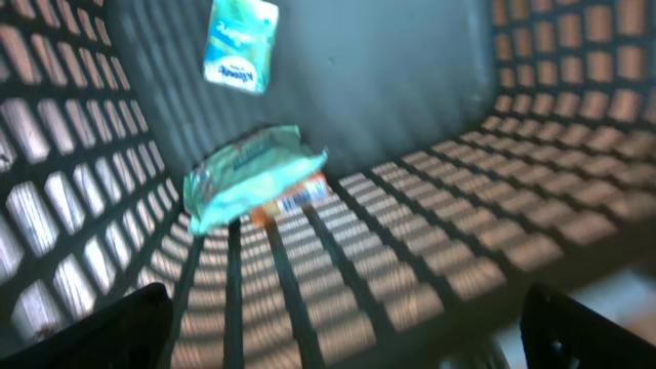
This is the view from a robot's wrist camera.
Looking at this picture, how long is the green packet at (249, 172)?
Around 115 mm

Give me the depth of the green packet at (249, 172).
Around 280 mm

